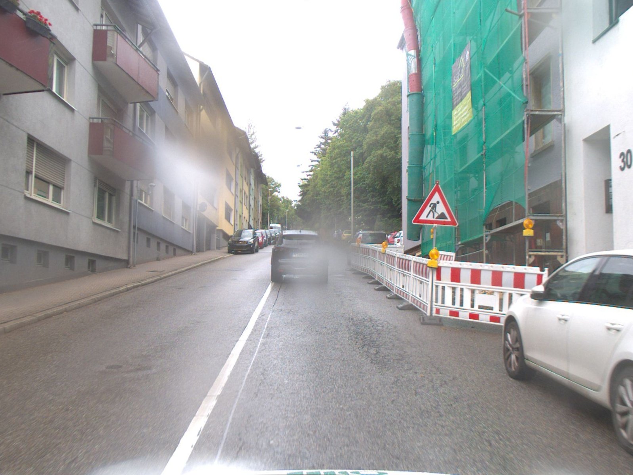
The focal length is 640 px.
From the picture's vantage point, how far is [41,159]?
52.6ft

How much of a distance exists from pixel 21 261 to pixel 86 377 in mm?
9005

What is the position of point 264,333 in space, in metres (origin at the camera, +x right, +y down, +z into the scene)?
(-0.82, 1.45, 10.16)

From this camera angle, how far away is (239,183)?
6554 cm

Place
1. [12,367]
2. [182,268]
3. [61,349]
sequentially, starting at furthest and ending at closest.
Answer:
[182,268] → [61,349] → [12,367]

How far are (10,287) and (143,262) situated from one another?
12.4 metres

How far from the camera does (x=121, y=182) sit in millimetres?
22671

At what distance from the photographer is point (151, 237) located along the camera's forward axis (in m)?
28.1

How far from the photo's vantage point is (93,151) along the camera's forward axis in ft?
62.8

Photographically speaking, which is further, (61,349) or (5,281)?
(5,281)

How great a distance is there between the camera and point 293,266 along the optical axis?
758 inches

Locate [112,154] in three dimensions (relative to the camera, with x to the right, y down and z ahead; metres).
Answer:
(-6.22, -2.40, 19.39)

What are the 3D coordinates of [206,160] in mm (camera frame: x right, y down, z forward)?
(-7503, -5001, 43322)

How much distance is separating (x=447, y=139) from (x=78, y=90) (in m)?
11.1

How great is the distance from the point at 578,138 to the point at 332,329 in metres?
6.32

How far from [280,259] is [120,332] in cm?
941

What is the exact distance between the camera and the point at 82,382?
6666 millimetres

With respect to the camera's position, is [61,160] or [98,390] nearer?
[98,390]

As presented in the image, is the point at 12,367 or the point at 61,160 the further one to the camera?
the point at 61,160

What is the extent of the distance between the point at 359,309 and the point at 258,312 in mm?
2142

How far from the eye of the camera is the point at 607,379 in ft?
17.3

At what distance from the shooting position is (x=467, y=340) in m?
9.72

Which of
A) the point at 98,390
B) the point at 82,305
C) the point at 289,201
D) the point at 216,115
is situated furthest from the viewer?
the point at 216,115
